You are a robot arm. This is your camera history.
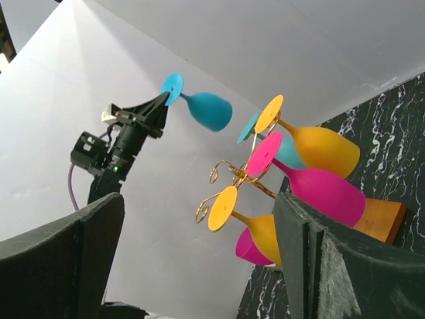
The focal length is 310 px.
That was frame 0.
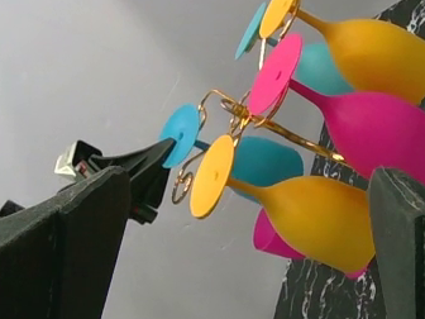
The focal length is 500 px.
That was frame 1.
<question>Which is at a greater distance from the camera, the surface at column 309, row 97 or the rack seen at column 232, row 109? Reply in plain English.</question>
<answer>I'd go with the rack seen at column 232, row 109.</answer>
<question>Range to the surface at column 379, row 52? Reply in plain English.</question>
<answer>I'd estimate 45.4 cm.</answer>
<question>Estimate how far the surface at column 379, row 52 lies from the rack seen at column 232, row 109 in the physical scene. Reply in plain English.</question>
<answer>Approximately 15.4 cm.</answer>
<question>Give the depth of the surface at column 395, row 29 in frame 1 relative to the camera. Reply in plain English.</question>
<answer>Approximately 46.3 cm.</answer>
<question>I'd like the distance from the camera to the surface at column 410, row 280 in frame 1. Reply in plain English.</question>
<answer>Somewhere near 10.7 cm.</answer>
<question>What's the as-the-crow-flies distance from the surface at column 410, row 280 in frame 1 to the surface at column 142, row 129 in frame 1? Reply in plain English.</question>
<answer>It comes to 86.8 cm.</answer>
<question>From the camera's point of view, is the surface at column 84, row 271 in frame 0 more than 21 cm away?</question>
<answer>no</answer>
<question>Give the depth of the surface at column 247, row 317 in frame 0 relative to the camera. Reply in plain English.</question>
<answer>About 85.7 cm.</answer>
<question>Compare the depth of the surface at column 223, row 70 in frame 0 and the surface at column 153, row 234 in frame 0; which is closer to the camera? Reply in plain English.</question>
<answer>The surface at column 153, row 234 in frame 0, by the look of it.</answer>
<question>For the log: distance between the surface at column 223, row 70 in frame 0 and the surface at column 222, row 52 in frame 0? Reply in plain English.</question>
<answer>8.0 cm or so.</answer>
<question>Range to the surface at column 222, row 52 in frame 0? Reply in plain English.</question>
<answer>The camera is 100.3 cm from the surface at column 222, row 52 in frame 0.</answer>
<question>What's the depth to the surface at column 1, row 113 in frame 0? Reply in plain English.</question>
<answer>Looks like 83.9 cm.</answer>
